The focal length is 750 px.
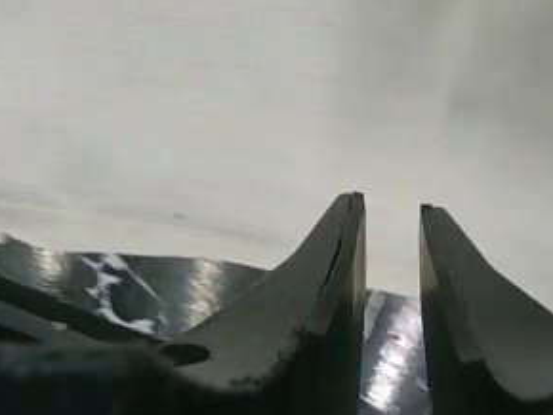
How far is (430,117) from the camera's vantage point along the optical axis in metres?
0.174

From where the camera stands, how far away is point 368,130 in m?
0.182

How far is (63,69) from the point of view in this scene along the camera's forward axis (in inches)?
8.02

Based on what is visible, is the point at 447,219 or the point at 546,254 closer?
the point at 447,219

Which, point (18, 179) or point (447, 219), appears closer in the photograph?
point (447, 219)

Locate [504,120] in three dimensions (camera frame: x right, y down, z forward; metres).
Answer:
(0.053, -0.020, 0.168)

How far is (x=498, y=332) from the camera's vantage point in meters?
0.083

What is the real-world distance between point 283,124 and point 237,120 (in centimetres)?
1.2

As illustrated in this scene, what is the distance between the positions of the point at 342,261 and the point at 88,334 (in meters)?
0.188

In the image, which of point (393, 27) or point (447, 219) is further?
point (393, 27)

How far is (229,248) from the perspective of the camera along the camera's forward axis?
8.75 inches

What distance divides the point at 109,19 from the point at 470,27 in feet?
0.291

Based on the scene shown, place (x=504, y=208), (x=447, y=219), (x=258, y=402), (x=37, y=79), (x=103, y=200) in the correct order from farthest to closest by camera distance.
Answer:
1. (x=103, y=200)
2. (x=37, y=79)
3. (x=504, y=208)
4. (x=447, y=219)
5. (x=258, y=402)

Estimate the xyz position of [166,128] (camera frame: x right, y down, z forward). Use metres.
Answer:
(-0.028, -0.021, 0.202)

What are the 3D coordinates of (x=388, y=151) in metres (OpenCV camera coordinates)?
(0.028, -0.014, 0.185)

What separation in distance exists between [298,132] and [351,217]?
0.061 m

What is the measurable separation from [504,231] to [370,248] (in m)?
0.037

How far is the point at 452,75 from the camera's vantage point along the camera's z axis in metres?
0.165

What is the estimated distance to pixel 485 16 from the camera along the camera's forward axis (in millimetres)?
154

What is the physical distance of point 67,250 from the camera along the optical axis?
252 mm

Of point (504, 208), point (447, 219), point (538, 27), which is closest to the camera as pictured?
point (447, 219)

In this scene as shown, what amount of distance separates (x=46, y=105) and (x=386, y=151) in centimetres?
9.6

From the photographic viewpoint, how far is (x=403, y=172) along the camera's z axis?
0.612 feet
